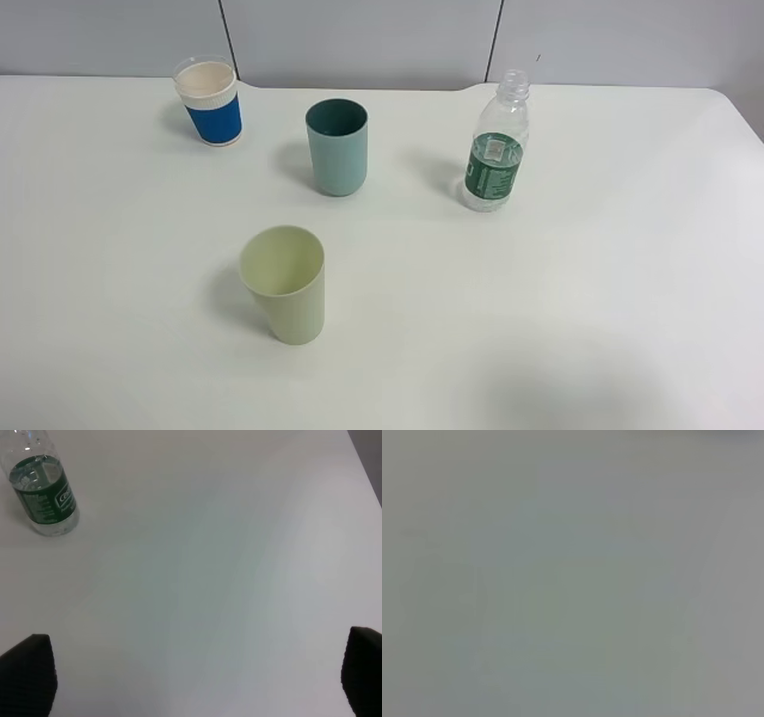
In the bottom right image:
Judging by eye, the point at 695,652 is 359 millimeters from the camera.
Judging by eye, the point at 715,664 is 354 millimeters from the camera.
Judging by eye, the point at 728,629 is 369 millimeters from the camera.
Judging by eye, the point at 680,552 is 405 millimeters from the camera.
Judging by eye, the point at 395,491 is 438 millimeters from the camera.
Judging by eye, the point at 649,508 is 428 millimeters from the camera.
